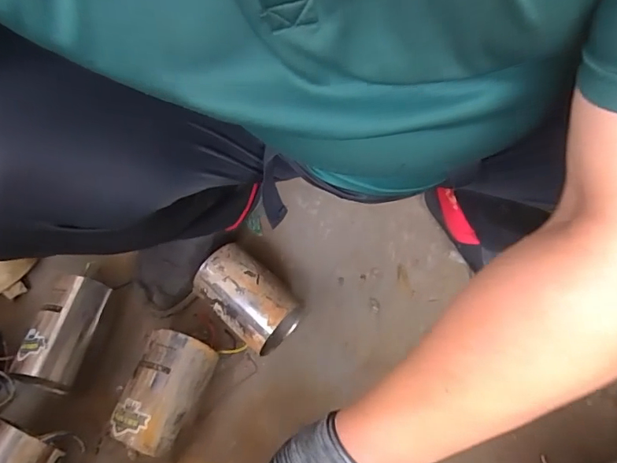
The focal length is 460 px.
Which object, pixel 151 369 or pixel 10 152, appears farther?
pixel 151 369

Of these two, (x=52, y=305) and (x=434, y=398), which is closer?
(x=434, y=398)

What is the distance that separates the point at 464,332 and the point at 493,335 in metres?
0.02

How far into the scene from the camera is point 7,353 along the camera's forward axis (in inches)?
23.22

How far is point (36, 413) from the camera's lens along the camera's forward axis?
1.823 feet

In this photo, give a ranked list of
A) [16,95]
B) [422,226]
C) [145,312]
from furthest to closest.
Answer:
[422,226] > [145,312] > [16,95]

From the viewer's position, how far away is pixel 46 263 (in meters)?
0.67

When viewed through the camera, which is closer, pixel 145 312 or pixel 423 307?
pixel 145 312

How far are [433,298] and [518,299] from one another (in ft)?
1.41

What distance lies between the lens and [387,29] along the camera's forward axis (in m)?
0.24

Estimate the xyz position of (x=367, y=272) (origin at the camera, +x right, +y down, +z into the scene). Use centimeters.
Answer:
(8.9, 6.2, 70.7)

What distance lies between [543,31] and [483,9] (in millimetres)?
35

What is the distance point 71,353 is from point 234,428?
0.22 meters

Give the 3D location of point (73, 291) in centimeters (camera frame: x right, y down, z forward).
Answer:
(-29.9, 7.7, 56.4)

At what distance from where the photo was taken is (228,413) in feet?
1.92

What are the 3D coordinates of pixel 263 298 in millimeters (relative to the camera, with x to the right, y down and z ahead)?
(-58, 84, 574)

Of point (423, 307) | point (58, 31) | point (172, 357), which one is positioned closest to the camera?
point (58, 31)

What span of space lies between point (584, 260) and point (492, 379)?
0.287 ft

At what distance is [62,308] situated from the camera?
0.55 metres

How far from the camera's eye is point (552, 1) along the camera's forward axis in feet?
0.69

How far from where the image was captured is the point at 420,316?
679mm

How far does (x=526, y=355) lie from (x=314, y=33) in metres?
0.21

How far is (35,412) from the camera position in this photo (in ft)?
1.83
